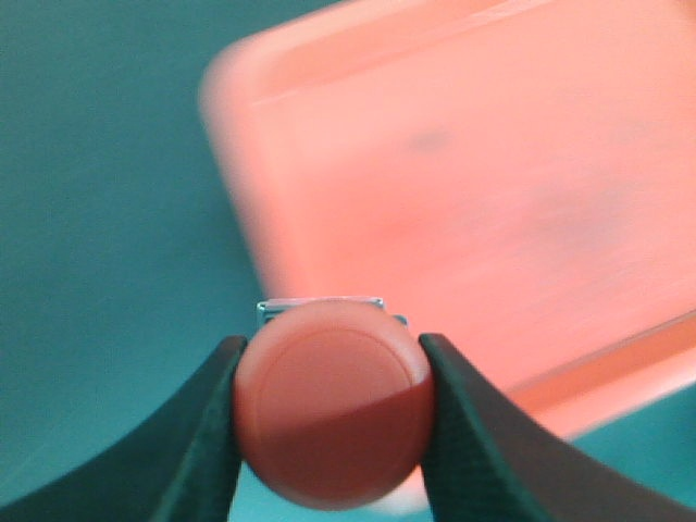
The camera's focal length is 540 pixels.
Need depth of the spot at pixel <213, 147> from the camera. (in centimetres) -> 33.4cm
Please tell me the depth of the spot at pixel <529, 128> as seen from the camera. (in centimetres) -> 33.0cm
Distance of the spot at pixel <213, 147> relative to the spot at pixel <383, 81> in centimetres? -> 11.5cm
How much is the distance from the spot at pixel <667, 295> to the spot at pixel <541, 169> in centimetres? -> 9.8cm
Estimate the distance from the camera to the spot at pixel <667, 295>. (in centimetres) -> 30.0cm
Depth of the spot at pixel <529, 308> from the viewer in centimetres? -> 30.1cm
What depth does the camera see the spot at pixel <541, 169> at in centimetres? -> 32.3cm
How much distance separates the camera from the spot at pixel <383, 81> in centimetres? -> 34.2cm
